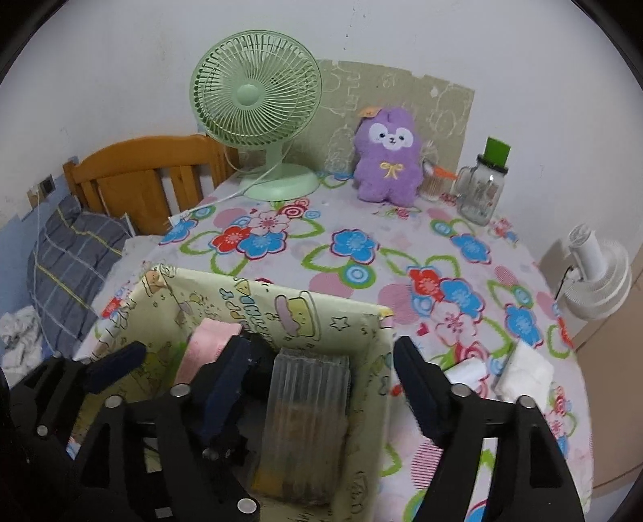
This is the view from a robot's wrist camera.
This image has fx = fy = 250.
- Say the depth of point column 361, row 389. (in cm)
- 14.6 centimetres
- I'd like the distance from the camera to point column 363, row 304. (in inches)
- 6.4 inches
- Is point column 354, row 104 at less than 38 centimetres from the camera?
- No
